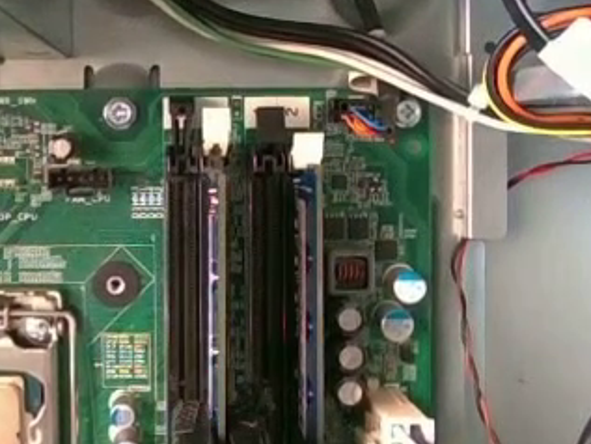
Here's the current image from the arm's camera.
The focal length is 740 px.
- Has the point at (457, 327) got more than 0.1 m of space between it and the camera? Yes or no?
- yes
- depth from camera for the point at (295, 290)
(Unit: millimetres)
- approx. 176 mm
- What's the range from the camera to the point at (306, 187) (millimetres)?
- approx. 167 mm
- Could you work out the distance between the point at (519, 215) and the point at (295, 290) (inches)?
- approx. 2.9 in
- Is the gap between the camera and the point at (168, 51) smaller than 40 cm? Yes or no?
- yes
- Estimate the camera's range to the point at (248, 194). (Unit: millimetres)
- approx. 174 mm
